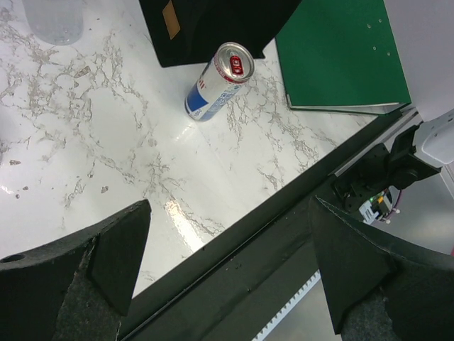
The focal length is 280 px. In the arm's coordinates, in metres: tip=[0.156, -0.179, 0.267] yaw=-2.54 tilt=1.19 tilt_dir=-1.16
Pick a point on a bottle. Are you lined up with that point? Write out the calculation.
Bottle: at (55, 20)
Going straight down, the gripper lands at: (148, 232)
Offset right in the picture ≈ -0.140 m
Offset up in the picture ≈ 0.249 m
Picture right, in the arm's axes = (cos(yaw), sin(yaw)) = (cos(-2.54), sin(-2.54)) = (-0.824, -0.566)
Picture up, in the arm's axes = (-sin(yaw), cos(yaw)) = (0.566, -0.824)
Move = offset right · picture right + offset up · picture up = -0.140 · (-0.824, -0.566) + 0.249 · (0.566, -0.824) = (0.256, -0.126) m
Target = tip + move = (0.156, -0.179) + (0.256, -0.126) = (0.412, -0.305) m
Length of the move = √(0.256² + (-0.126)²) = 0.285 m
Lined up (within 0.02 m)? 0.285 ≥ 0.02, so no
